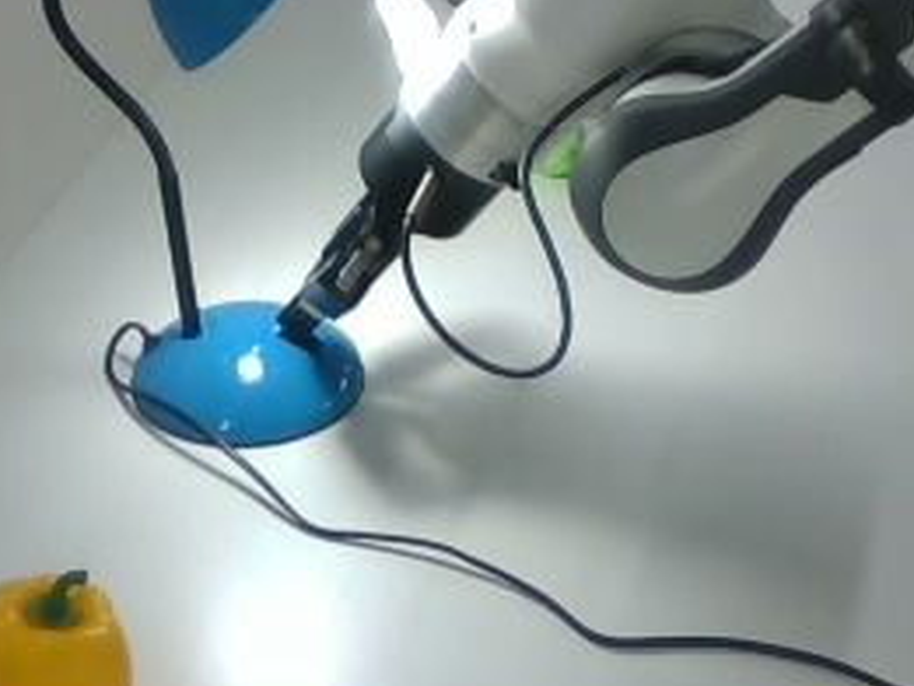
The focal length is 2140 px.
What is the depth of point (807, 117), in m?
0.959
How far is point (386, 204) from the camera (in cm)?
114.8
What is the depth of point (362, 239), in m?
1.161
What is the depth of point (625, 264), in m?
1.021
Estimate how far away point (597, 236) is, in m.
1.025
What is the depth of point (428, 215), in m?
1.144
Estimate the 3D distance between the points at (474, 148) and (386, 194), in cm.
6.4
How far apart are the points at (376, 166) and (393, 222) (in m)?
0.031
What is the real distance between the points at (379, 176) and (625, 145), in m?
0.187
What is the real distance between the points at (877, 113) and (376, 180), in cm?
29.1
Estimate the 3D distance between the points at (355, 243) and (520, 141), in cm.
11.6
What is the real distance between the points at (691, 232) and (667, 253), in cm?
1.6
